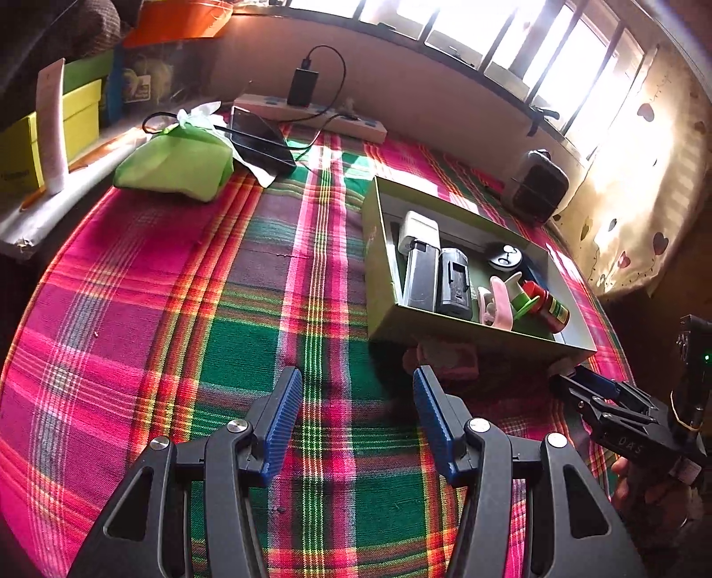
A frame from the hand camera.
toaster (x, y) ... no toaster in view
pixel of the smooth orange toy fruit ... smooth orange toy fruit not visible
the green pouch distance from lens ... 150mm
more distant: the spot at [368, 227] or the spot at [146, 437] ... the spot at [368, 227]
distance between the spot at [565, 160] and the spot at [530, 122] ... 163mm
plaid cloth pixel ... [223, 311]
